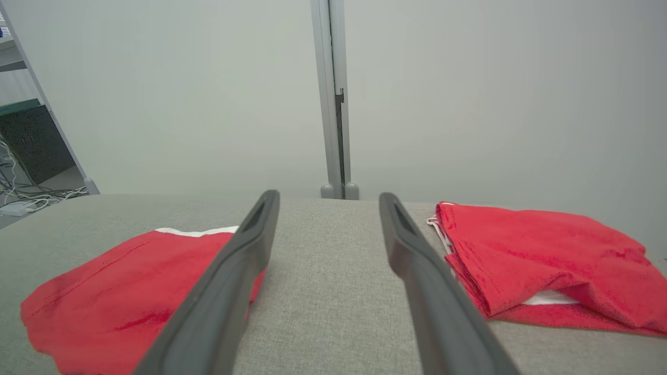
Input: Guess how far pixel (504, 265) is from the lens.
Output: It's 22.7 centimeters away.
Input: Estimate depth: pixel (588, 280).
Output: I'd say 19.9 centimeters.
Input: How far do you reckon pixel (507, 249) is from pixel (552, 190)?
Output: 50.2 centimeters
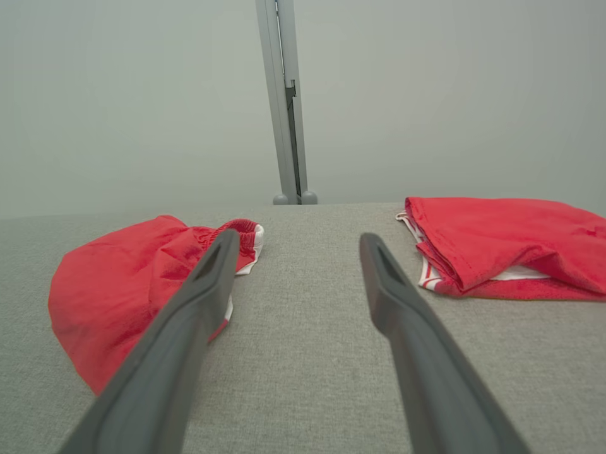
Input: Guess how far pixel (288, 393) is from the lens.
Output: It's 20.9 centimeters away.
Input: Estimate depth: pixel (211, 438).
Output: I'd say 19.0 centimeters.
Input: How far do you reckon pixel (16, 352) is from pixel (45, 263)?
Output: 14.8 centimeters
